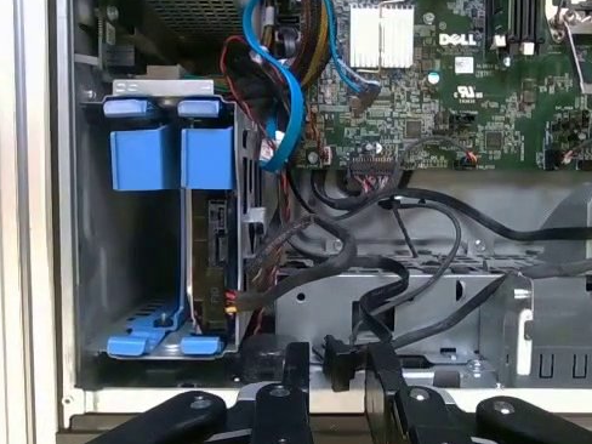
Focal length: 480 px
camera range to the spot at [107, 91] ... 9.0 in
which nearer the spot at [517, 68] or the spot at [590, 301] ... the spot at [590, 301]
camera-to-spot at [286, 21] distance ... 12.9 in
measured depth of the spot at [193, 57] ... 13.3 in
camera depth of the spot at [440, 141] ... 13.4 in
